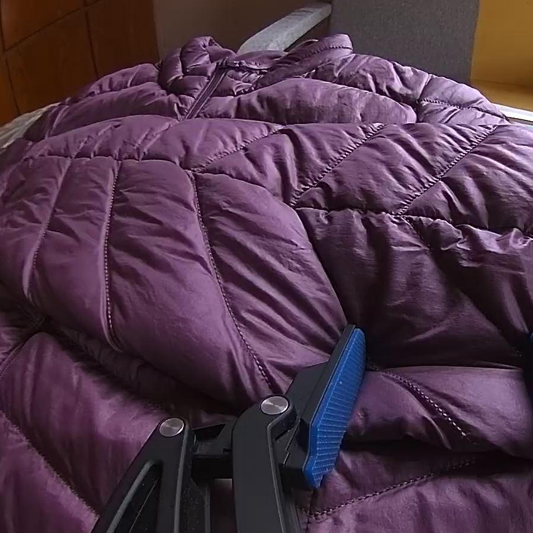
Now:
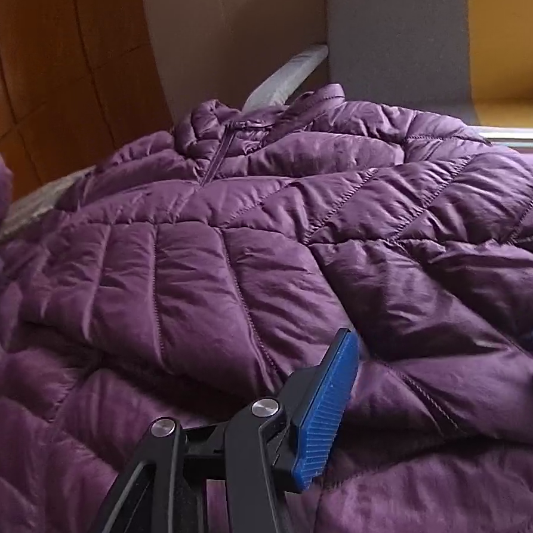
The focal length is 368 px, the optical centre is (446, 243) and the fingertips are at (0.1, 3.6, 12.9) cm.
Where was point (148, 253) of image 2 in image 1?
[106, 193]
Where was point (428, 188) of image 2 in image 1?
[443, 156]
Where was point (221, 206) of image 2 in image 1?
[198, 145]
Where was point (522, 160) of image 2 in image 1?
out of view
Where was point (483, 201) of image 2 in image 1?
[509, 181]
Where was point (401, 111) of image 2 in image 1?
[415, 72]
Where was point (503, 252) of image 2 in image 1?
[527, 249]
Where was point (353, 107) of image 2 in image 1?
[362, 60]
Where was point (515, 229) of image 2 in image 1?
out of view
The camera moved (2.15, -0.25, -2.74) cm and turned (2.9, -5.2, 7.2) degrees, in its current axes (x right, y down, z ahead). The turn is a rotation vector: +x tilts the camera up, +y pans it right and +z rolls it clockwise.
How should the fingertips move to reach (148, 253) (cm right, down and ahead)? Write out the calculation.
Match in image 1: (106, 193)
Lens distortion: too large to triangulate
Estimated depth ≈ 13.7 cm
Right of the camera ≈ -14.7 cm
Down from the camera ≈ 0.5 cm
From the fingertips = (right, down, depth) − fingertips = (-14.7, 0.5, 13.7) − (0.1, 3.6, 12.9) = (-14.8, -3.1, 0.8) cm
Between the fingers? no
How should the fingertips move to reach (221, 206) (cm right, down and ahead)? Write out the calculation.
Match in image 1: (198, 145)
Lens distortion: too large to triangulate
Estimated depth ≈ 17.7 cm
Right of the camera ≈ -12.6 cm
Down from the camera ≈ -2.1 cm
From the fingertips = (right, down, depth) − fingertips = (-12.6, -2.1, 17.7) − (0.1, 3.6, 12.9) = (-12.7, -5.7, 4.8) cm
Between the fingers? no
